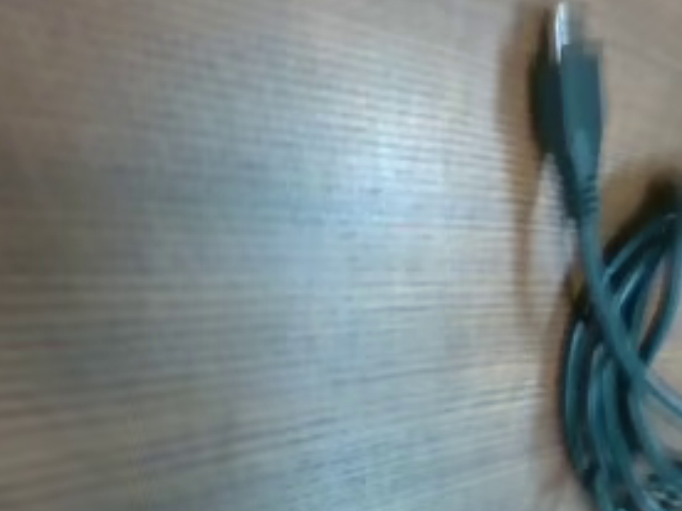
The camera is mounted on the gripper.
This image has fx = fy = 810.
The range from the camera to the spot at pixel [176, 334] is 5.7 inches.
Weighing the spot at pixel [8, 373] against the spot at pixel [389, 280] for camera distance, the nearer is the spot at pixel [8, 373].
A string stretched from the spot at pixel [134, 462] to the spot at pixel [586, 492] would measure 6.7 inches.
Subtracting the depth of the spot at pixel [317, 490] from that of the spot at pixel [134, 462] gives -1.2 inches.
